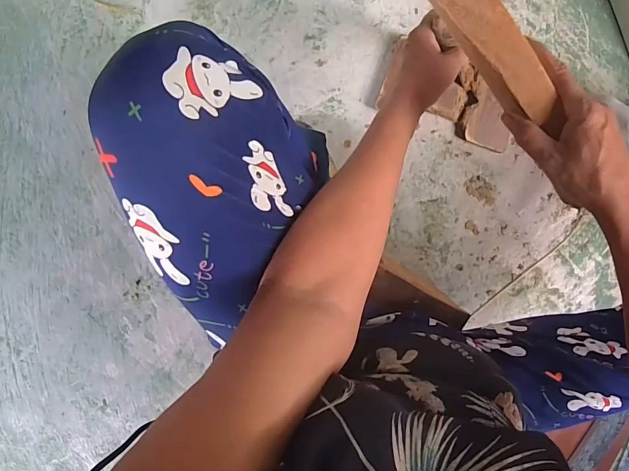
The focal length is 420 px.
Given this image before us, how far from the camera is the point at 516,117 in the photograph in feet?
0.91

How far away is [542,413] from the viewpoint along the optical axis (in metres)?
0.40

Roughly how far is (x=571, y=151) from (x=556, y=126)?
0.03 metres

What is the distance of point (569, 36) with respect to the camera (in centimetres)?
55.5

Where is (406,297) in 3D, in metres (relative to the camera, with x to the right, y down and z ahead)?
(0.119, 0.082, 0.526)

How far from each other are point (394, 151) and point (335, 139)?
0.26 m

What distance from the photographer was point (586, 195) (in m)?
0.25

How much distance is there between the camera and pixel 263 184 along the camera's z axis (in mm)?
293

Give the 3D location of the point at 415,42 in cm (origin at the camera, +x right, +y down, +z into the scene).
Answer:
(9.3, -19.8, 38.1)

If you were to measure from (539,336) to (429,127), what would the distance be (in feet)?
1.13

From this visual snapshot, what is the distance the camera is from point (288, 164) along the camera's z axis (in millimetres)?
314

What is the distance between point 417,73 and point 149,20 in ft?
1.45

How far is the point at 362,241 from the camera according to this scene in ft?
1.08

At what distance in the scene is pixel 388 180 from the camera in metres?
0.35

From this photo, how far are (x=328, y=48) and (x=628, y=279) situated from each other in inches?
19.83

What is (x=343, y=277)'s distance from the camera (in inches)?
12.35

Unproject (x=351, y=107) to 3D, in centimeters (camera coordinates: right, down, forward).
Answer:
(4.8, -18.9, 59.3)
